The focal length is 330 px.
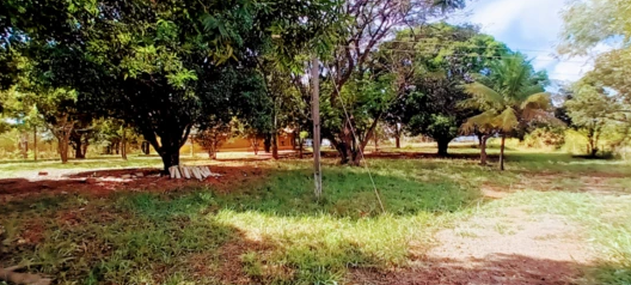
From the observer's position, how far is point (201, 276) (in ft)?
9.35

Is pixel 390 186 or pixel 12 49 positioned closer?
pixel 12 49

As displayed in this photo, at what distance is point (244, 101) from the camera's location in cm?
765

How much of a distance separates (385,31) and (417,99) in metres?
6.13

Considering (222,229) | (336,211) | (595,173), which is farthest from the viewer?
(595,173)

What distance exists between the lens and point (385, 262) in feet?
10.5

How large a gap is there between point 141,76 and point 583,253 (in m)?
7.14

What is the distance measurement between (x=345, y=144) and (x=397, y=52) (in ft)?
11.4

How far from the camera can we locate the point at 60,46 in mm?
4377

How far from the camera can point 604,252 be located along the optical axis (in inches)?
132

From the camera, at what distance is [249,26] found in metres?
4.91

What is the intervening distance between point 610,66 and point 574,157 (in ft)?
34.2

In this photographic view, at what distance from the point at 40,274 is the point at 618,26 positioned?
9.31 m

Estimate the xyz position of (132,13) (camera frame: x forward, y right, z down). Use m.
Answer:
(3.34, -1.87, -1.31)

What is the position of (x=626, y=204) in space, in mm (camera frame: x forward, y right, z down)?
(5706, 5210, 1028)

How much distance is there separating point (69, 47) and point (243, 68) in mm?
3545

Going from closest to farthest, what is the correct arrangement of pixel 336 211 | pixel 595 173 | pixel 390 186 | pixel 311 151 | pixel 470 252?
pixel 470 252
pixel 336 211
pixel 390 186
pixel 595 173
pixel 311 151

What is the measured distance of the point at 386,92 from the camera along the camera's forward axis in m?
10.9

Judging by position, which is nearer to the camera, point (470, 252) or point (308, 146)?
point (470, 252)

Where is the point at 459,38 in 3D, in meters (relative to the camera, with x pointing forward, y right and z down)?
(10.58, 4.54, -3.27)

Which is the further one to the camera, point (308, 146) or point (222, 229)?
point (308, 146)

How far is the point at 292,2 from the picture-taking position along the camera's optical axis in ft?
8.89

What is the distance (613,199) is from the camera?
20.3 feet
